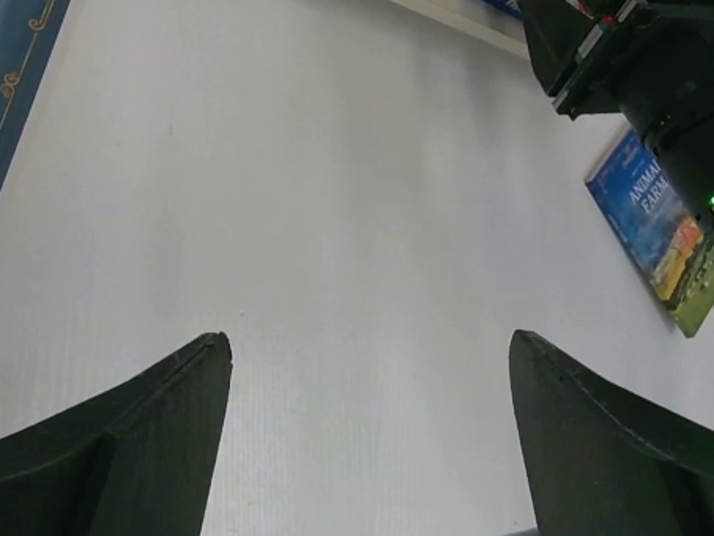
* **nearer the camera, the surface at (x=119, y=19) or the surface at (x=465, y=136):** The surface at (x=119, y=19).
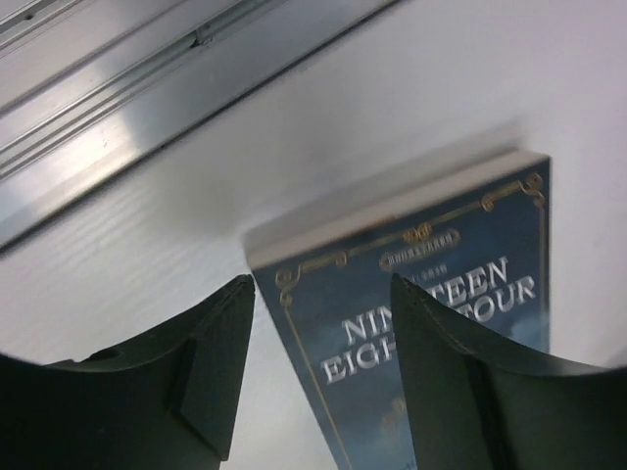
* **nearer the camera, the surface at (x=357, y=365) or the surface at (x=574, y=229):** The surface at (x=357, y=365).
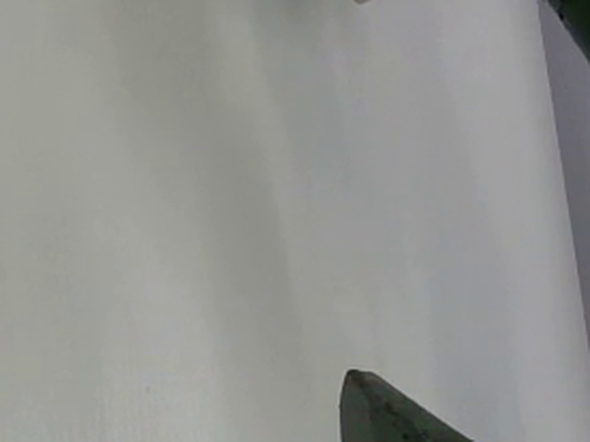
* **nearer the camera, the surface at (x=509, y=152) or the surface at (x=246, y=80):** The surface at (x=246, y=80).
